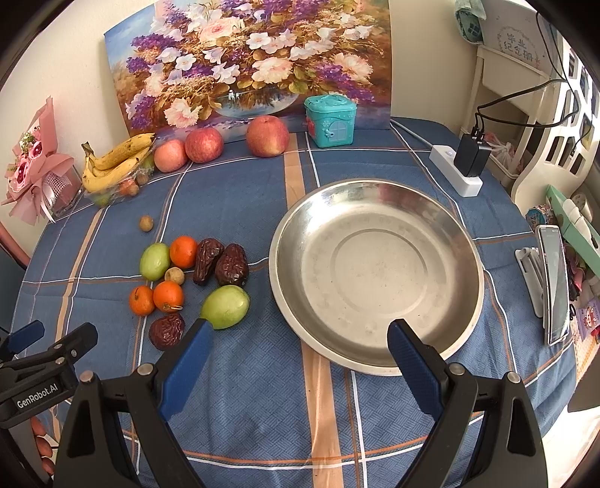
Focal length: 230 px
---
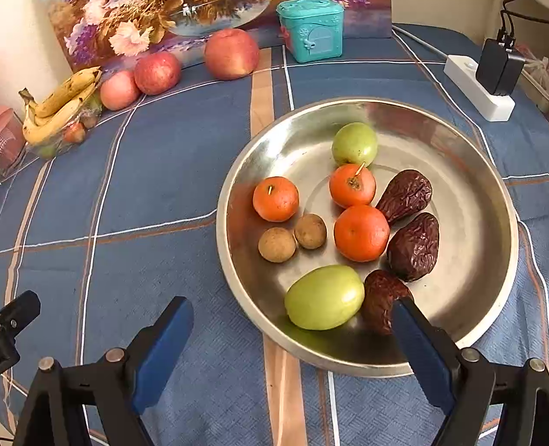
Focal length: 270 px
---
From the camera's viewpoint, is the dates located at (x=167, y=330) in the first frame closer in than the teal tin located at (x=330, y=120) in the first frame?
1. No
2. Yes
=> 2.
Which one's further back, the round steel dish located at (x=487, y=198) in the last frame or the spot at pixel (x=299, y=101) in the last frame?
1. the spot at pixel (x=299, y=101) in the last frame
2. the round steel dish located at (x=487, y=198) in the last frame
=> 1.
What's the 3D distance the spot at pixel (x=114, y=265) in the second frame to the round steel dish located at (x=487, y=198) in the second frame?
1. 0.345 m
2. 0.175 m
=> 1.
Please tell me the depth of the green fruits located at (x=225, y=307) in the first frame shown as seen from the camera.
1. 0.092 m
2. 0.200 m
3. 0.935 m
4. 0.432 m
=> 2.
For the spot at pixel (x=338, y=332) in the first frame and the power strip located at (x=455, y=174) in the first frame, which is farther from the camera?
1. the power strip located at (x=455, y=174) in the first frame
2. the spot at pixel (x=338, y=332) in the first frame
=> 1.
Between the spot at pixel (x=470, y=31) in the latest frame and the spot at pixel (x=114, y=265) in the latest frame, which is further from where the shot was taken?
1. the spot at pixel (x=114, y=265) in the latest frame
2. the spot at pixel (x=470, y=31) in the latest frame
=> 2.
